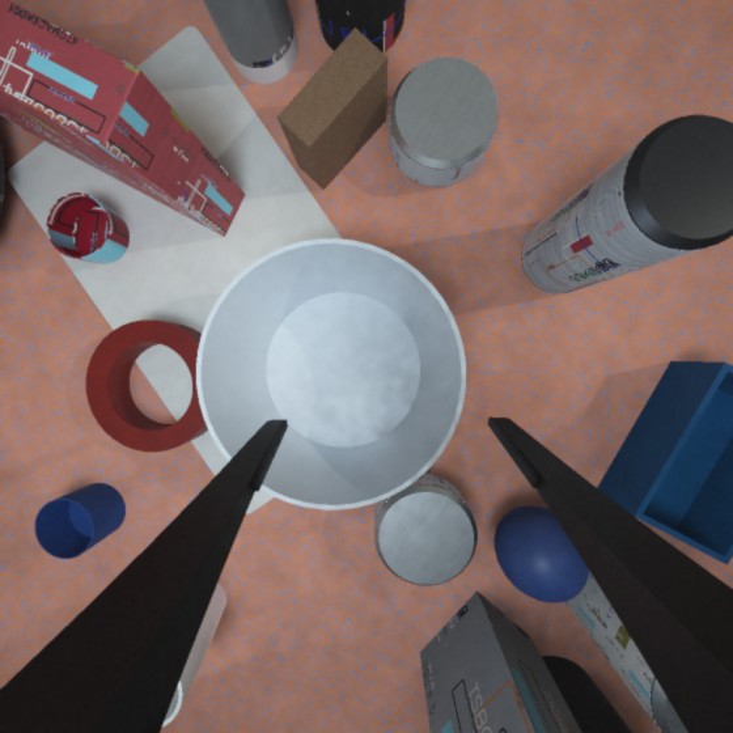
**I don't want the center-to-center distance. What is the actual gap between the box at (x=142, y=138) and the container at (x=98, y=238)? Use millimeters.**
25

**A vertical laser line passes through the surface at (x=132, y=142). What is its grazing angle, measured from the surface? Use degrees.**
0

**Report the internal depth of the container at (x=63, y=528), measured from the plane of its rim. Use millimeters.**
28

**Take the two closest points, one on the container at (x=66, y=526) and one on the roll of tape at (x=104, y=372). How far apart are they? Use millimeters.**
59

